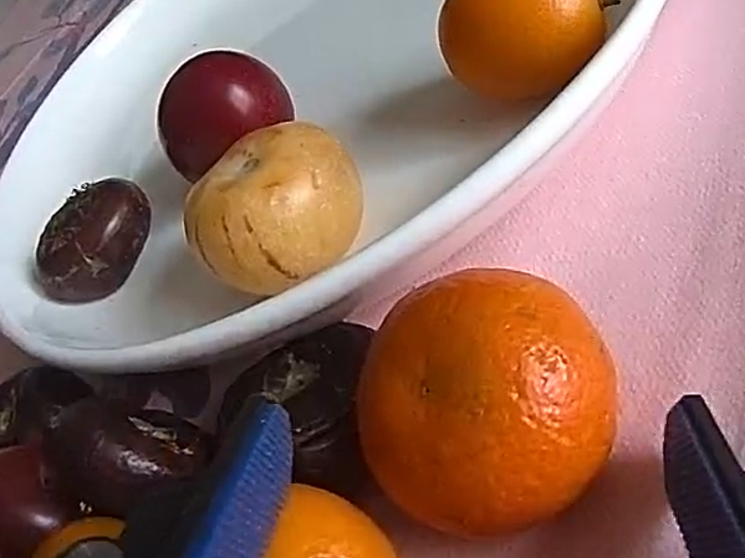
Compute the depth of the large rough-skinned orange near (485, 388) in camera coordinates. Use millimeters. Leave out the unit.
113
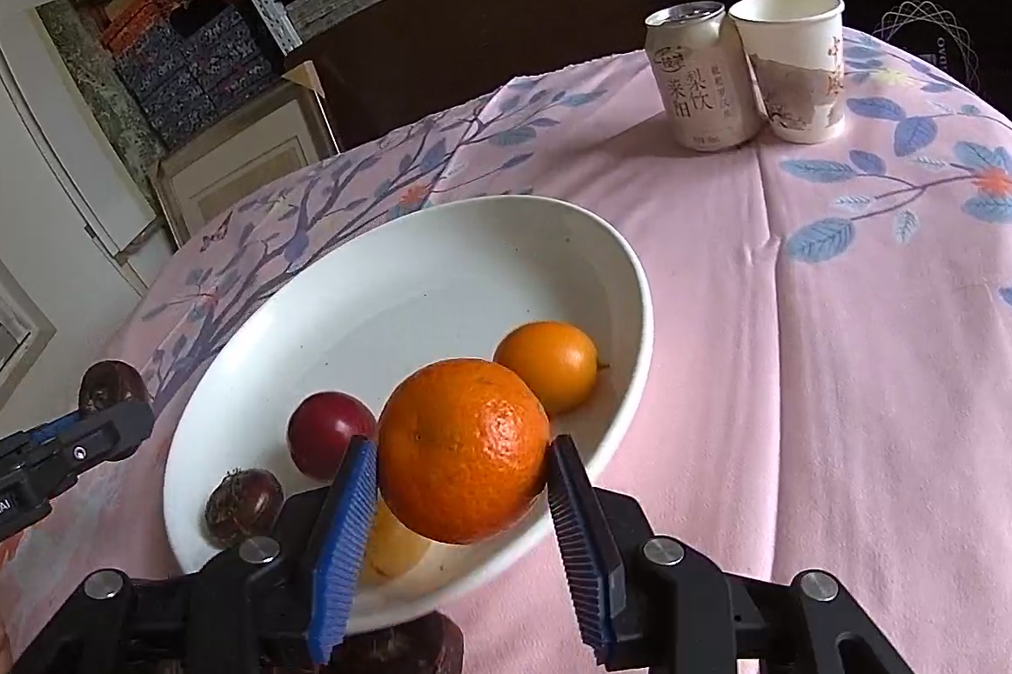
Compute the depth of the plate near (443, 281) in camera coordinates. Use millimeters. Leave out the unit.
316
